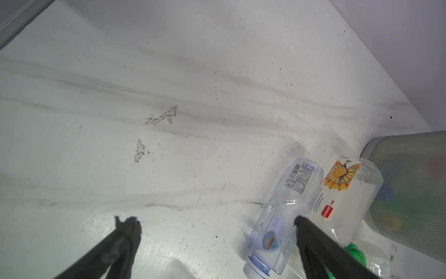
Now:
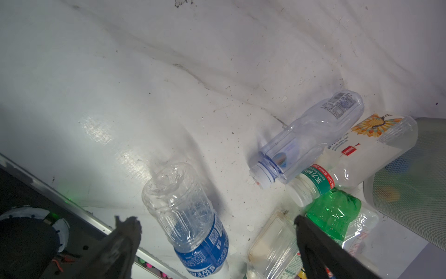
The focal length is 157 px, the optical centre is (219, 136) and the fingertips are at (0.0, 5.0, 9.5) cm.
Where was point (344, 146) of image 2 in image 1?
[322, 206]
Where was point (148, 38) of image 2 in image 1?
[118, 196]
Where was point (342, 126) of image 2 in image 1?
[309, 196]
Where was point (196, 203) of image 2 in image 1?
out of view
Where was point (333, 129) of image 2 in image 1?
[302, 204]
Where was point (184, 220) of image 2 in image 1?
out of view
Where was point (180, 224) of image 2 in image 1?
out of view
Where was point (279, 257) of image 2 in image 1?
out of view
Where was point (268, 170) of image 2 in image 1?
[258, 267]
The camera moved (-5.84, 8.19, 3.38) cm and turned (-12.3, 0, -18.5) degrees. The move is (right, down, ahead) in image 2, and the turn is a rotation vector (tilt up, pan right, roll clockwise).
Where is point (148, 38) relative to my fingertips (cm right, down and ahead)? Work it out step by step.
In image 1: (118, 196)
Lens distortion: small, but non-square pixels can throw off triangulation
Depth by eye ≈ 16.6 cm
Right of the camera ≈ -7.5 cm
Down from the camera ≈ -9.8 cm
Offset = (right, down, depth) - fingertips = (-7.5, -9.8, 16.6) - (0.0, 5.0, 9.5) = (-7.5, -14.8, 7.1) cm
Between the fingers? no
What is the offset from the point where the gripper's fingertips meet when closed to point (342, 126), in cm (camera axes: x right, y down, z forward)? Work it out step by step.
In image 1: (309, 196)
Lens distortion: small, but non-square pixels can throw off triangulation
Depth by eye ≈ 21.3 cm
Right of the camera = (x - centre x) * depth / focal length = (342 - 219) * 21.3 / 157 = 16.7 cm
Down from the camera = (y - centre y) * depth / focal length = (126 - 136) * 21.3 / 157 = -1.4 cm
Offset = (right, down, depth) - fingertips = (16.7, -1.4, 21.3) - (0.0, 5.0, 9.5) = (16.7, -6.4, 11.8) cm
Between the fingers? no
